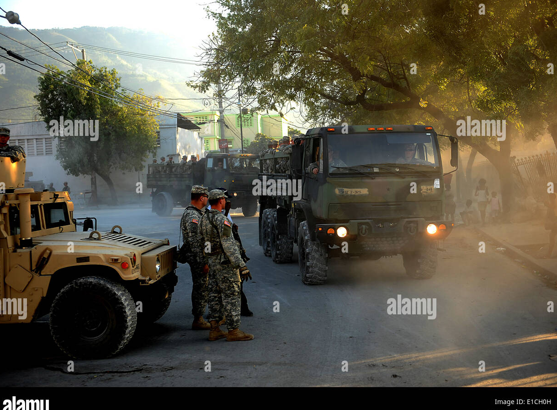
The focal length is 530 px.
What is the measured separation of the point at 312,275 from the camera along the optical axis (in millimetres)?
8960

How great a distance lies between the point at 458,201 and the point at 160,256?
26.9 m

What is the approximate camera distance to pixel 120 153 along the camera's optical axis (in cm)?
3738

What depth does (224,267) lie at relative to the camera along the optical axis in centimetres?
601

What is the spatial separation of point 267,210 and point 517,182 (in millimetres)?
12732

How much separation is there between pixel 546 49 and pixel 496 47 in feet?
4.54

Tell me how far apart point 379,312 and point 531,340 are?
1967mm

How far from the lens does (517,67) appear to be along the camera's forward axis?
10.7 metres

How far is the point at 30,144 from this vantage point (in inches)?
1687

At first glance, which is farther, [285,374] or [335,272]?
[335,272]

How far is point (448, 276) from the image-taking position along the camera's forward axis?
31.5ft

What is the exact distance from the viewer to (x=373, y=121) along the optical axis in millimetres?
17629

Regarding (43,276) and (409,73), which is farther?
(409,73)

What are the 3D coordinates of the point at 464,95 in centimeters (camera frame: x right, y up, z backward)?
(653, 383, -1876)

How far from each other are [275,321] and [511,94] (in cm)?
734

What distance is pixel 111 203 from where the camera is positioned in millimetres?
38186

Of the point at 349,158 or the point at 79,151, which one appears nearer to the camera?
the point at 349,158

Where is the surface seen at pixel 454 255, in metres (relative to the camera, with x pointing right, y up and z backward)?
(3.97, -1.14, -12.03)

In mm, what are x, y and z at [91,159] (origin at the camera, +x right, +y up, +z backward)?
(-12733, 3120, -36273)

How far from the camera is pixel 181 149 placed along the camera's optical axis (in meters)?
45.6

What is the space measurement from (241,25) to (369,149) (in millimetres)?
9934
